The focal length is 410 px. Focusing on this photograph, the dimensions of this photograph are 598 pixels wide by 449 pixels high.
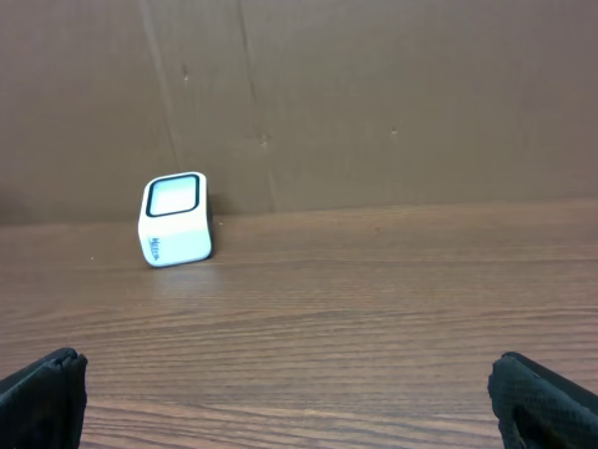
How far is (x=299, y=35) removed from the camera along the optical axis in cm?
53.9

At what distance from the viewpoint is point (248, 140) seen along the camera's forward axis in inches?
24.31

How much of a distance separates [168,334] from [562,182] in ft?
1.81

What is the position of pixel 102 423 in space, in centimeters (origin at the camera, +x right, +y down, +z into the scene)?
(-15.6, 15.8, 31.8)

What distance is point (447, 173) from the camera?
1.921ft

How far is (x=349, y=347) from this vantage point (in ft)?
1.18

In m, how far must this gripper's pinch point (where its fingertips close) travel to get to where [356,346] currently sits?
0.28

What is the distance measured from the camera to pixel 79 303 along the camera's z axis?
1.582ft

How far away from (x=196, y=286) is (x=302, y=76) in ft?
1.04

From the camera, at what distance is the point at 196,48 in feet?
1.87

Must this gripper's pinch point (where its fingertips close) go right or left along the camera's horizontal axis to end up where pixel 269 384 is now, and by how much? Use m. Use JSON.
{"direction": "left", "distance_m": 0.024}

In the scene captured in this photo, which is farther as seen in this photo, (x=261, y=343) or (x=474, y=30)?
(x=474, y=30)

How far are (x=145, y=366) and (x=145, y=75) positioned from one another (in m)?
0.43

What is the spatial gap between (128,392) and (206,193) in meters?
0.28

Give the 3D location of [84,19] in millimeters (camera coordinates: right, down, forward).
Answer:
(-312, -298, 581)

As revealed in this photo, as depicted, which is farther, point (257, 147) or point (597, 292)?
point (257, 147)

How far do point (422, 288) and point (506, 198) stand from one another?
259 mm

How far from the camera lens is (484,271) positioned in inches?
17.23

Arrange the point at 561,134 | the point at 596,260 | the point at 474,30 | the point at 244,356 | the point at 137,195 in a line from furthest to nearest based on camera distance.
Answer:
the point at 137,195 > the point at 561,134 > the point at 474,30 > the point at 596,260 > the point at 244,356

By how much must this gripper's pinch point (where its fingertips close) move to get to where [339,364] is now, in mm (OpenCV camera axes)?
(34, 84, 247)

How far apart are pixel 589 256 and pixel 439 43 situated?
0.31 metres

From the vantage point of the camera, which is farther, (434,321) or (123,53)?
(123,53)

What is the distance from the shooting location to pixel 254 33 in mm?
548

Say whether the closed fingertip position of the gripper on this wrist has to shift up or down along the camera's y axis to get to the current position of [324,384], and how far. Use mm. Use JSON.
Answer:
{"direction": "down", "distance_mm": 94}

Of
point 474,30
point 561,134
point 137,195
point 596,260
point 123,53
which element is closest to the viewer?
point 596,260

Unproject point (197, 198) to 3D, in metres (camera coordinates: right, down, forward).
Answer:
(-0.138, -0.034, 0.550)

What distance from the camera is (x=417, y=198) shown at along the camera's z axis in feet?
2.00
